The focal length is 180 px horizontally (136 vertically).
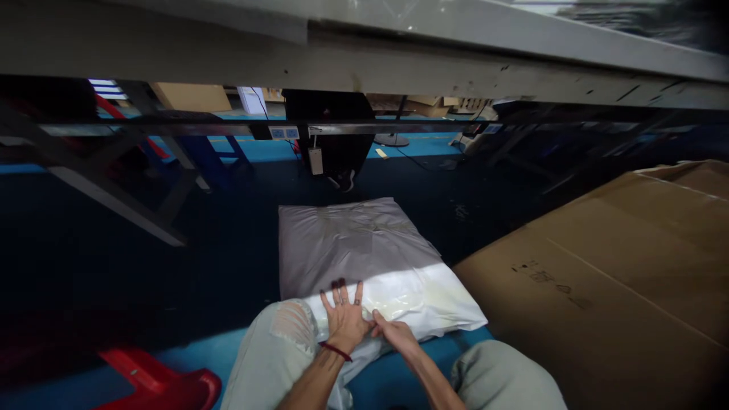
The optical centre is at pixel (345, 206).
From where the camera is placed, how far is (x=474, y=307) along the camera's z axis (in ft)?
1.574

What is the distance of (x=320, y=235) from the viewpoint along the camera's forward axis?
0.603m

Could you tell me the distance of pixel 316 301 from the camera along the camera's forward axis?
0.456m

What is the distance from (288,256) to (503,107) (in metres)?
1.901

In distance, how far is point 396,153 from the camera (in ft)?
5.157

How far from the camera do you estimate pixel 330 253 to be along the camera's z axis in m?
0.538

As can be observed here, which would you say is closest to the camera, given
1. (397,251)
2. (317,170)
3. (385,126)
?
(397,251)

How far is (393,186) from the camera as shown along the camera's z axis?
1.447m

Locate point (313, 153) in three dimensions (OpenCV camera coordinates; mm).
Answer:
(-135, -298, 760)

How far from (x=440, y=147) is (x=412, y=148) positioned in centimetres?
32.0

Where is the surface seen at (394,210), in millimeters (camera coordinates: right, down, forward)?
(203, 22, 740)

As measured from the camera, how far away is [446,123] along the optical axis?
756 mm

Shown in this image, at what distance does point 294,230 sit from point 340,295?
11.89 inches

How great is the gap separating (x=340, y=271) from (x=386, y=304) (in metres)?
0.152

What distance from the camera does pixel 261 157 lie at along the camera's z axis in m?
1.199

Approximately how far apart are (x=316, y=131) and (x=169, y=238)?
0.727m

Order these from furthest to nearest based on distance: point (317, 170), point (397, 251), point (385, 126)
point (317, 170) → point (385, 126) → point (397, 251)

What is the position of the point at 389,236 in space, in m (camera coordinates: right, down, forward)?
(0.154, 0.138, 0.624)

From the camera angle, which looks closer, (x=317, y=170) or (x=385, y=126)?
(x=385, y=126)

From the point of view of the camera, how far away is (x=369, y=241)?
1.867 ft

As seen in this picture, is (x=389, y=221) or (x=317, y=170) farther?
(x=317, y=170)

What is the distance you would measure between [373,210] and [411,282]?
355 millimetres
